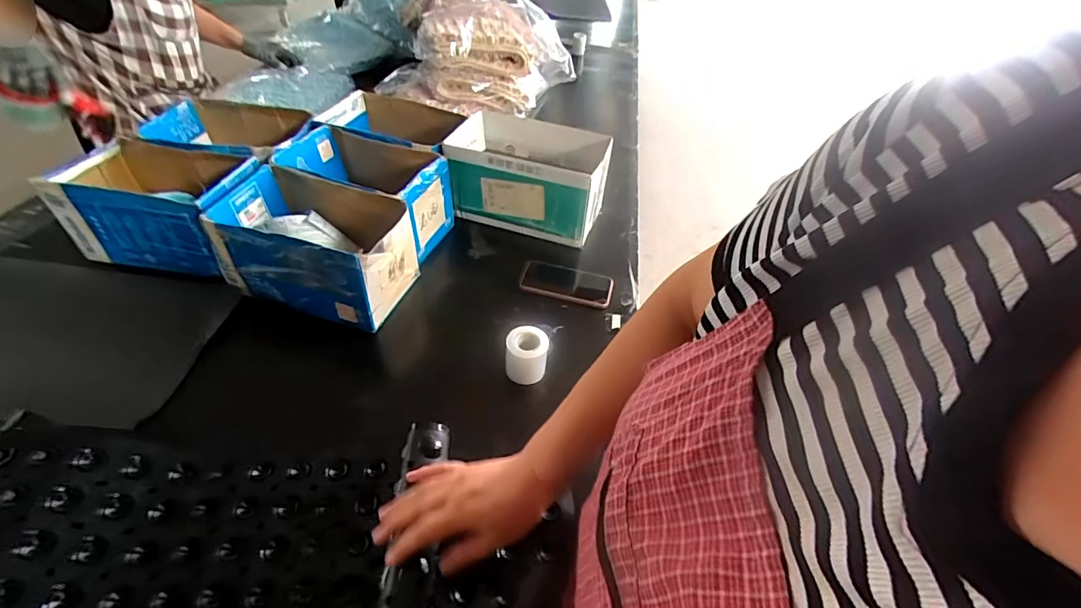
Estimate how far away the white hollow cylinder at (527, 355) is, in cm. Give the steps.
Edges: (526, 325), (526, 385)
Real size ≈ 9.1 cm
Apparent size = 385 - 325 = 60 px
Focal length ≈ 460 px
Distance from the camera = focal length · real size / apparent size = 460 · 9.1 / 60 = 69.8 cm
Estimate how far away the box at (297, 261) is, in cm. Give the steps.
Edges: (203, 213), (419, 274)
Real size ≈ 37.7 cm
Apparent size = √((419 - 203)² + (274 - 213)²) = 224 px
Distance from the camera = focal length · real size / apparent size = 460 · 37.7 / 224 = 77.4 cm
